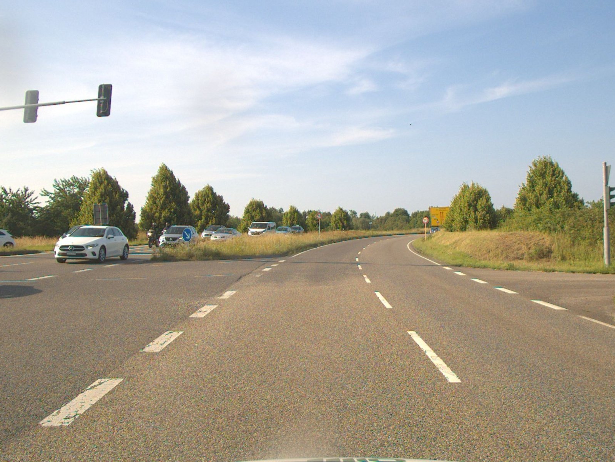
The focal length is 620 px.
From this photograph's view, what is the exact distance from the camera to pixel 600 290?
16.0m

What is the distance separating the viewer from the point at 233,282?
17603 millimetres

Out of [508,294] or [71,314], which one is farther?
[508,294]

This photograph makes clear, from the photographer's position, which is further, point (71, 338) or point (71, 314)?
point (71, 314)

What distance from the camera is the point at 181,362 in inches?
280

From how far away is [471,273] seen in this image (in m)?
22.2

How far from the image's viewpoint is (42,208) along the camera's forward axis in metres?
78.5

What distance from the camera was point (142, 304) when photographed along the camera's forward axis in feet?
39.9

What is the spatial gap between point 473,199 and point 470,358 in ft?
181

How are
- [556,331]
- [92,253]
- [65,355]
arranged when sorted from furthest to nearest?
[92,253] → [556,331] → [65,355]

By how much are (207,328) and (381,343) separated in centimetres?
274

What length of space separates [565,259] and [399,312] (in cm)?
1958

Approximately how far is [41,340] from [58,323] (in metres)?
1.54

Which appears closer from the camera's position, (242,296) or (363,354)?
(363,354)

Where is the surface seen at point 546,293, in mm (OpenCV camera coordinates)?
(6098, 1516, 15686)

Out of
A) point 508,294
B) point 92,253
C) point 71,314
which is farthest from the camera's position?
point 92,253

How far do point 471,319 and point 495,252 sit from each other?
2185cm

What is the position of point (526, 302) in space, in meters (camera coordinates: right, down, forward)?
(4.83, 1.52, 13.63)

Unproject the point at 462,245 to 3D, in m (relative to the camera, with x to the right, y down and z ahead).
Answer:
(9.32, 0.86, 37.02)

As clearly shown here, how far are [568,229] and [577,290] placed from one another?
49.7 feet

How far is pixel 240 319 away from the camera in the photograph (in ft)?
34.5

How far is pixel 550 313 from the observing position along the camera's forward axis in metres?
11.8

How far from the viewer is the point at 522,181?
153 ft
